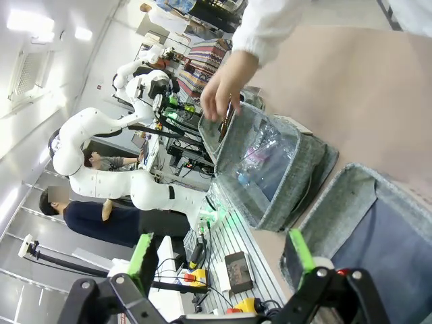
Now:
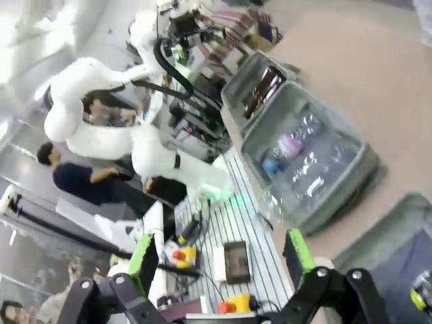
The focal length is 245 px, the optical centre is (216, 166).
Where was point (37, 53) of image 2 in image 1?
[33, 120]
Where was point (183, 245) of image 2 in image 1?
[194, 269]
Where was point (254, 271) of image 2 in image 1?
[255, 277]
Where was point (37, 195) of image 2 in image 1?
[57, 253]
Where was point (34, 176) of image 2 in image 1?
[50, 235]
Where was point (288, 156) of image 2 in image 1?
[256, 166]
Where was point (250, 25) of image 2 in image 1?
[222, 55]
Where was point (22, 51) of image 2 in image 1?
[19, 120]
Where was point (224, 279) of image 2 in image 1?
[229, 288]
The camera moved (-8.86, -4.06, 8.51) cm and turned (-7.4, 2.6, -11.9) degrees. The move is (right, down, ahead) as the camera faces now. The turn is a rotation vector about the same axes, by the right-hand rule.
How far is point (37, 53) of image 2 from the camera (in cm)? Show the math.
In image 1: (33, 120)
Lens distortion: too large to triangulate
Estimated depth ≈ 296.5 cm
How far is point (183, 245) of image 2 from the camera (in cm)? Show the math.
In image 1: (194, 269)
Lens distortion: too large to triangulate
Estimated depth ≈ 101.9 cm
